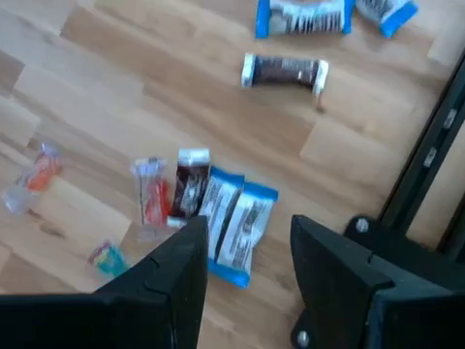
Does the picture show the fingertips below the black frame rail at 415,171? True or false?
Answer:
True.
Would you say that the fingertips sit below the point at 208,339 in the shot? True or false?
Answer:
False.
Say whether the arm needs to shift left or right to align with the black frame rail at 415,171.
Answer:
Going by the photo, right.
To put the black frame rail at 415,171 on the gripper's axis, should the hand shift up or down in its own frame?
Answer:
Go down.
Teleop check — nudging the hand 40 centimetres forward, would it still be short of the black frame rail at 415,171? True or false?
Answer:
False
